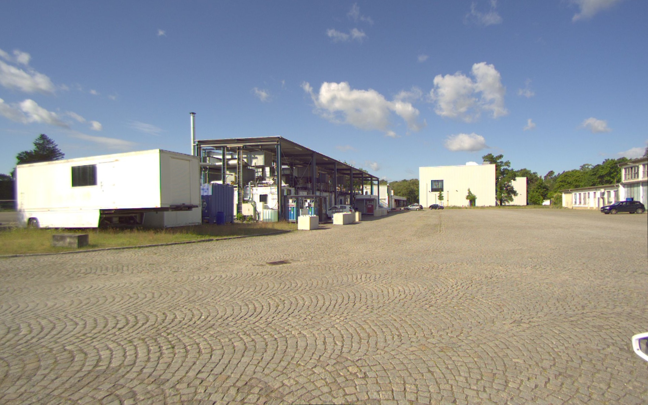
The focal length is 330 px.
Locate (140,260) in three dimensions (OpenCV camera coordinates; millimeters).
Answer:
(-5179, 1492, 9239)

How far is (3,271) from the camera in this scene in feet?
26.3

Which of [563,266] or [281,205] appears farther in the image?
[281,205]

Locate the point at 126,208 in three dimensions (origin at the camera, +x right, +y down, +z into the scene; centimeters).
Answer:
(-952, 16, 1578)

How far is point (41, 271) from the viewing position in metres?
8.05

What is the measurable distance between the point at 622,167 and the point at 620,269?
62449 mm

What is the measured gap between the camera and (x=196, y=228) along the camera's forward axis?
16607 millimetres

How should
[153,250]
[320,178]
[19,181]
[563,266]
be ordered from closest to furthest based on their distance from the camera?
[563,266]
[153,250]
[19,181]
[320,178]

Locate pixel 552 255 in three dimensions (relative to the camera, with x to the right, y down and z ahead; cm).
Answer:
(583, 126, 858)

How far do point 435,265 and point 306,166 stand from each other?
3346cm

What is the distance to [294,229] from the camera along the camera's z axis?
18.8 m

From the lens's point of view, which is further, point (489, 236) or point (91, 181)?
point (91, 181)

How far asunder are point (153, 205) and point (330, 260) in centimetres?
1034

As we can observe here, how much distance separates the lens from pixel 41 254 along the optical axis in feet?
33.4

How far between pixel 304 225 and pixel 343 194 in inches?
1329

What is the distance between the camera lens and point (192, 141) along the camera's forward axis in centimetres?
2973

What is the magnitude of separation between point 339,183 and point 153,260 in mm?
52664

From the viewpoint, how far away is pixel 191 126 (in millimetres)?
29929

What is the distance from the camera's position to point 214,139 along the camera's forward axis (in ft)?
95.8

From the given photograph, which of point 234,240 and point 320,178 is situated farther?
point 320,178

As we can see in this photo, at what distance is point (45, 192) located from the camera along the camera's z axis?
56.1ft

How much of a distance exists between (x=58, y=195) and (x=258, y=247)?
12252mm

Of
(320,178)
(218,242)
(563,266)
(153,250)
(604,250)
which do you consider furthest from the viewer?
(320,178)
